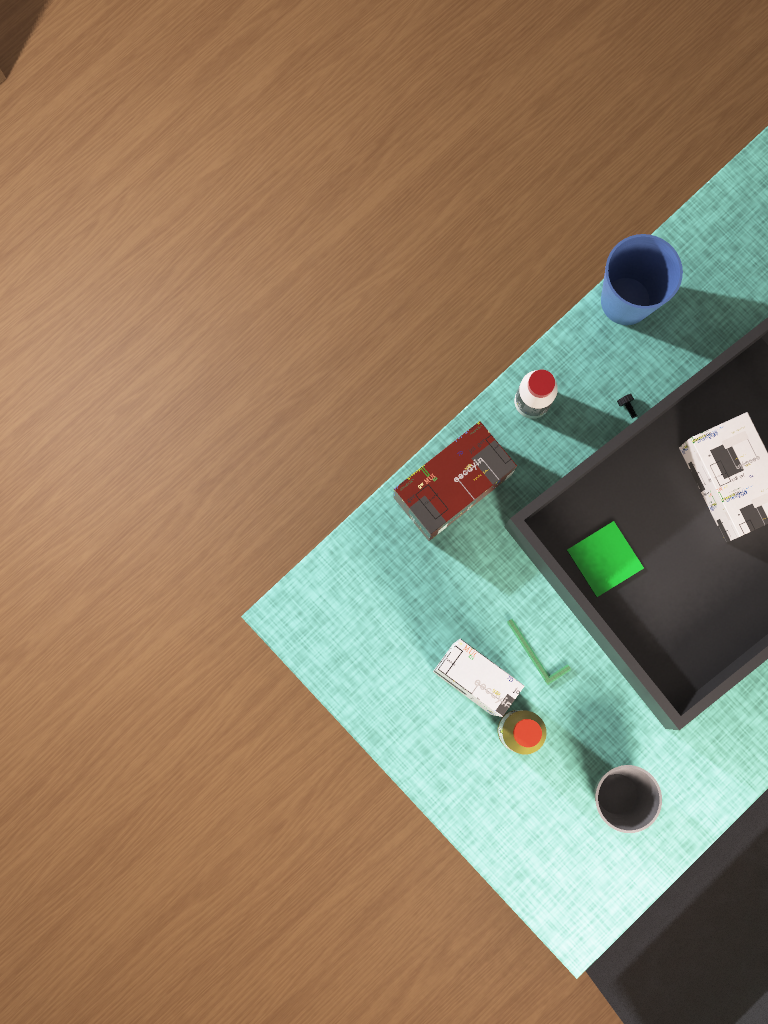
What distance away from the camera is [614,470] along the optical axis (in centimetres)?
157.7

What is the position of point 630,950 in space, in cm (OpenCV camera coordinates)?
(39.8, 70.9, 213.8)

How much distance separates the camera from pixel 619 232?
2.519 m

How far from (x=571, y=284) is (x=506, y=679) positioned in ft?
4.223

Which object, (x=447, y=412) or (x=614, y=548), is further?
(x=447, y=412)

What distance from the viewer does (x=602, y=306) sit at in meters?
1.600

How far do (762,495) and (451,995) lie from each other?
48.61 inches

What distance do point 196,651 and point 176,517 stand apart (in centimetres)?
25.0

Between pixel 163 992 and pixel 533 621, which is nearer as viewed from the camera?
pixel 533 621

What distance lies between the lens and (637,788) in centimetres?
151.9

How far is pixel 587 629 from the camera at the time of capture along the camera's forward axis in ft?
5.069

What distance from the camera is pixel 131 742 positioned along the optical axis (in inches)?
94.04

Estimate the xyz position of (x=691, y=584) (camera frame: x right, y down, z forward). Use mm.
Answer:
(362, 85, 1558)

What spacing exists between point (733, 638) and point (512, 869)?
1.219ft

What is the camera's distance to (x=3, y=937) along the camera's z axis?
2342mm

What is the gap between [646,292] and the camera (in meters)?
1.606

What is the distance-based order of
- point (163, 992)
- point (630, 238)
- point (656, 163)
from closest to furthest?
1. point (630, 238)
2. point (163, 992)
3. point (656, 163)
